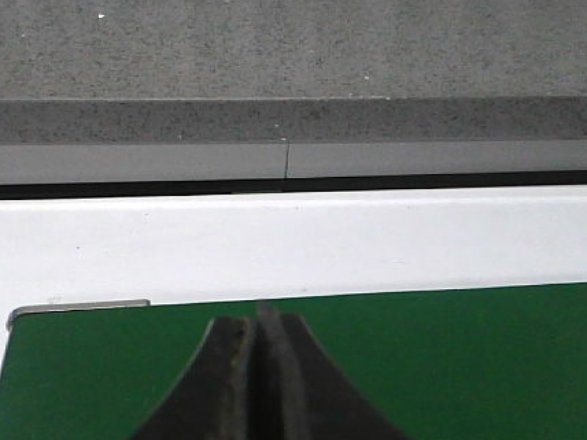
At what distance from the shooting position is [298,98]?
1.720ft

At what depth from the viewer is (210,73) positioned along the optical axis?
54.4 cm

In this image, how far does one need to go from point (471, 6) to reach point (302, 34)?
0.607 ft

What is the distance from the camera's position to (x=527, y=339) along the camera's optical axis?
1.274ft

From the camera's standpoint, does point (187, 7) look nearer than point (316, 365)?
No

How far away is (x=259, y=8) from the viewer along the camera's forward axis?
25.45 inches

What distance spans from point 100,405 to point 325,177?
12.45 inches

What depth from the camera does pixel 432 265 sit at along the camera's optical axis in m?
0.530

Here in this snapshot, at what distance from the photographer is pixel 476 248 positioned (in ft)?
1.798

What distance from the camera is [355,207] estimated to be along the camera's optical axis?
22.75 inches

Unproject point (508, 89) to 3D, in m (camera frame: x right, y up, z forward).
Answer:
(0.171, 0.104, 0.549)

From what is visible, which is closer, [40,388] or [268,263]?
[40,388]

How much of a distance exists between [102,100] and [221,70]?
10.2 centimetres

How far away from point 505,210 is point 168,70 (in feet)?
1.009

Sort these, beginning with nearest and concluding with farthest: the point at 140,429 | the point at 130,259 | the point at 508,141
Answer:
the point at 140,429
the point at 130,259
the point at 508,141

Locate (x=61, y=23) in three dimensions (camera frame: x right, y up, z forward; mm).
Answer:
(-211, 178, 597)

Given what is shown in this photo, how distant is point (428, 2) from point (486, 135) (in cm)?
18.5

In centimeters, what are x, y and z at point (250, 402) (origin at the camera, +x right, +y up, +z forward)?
(-0.6, -2.7, 9.9)

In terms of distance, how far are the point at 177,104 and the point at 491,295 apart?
267 millimetres

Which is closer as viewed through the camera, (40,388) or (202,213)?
(40,388)

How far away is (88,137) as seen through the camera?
52.8 cm

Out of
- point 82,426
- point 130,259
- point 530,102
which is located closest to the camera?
point 82,426

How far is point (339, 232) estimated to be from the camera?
1.811 ft
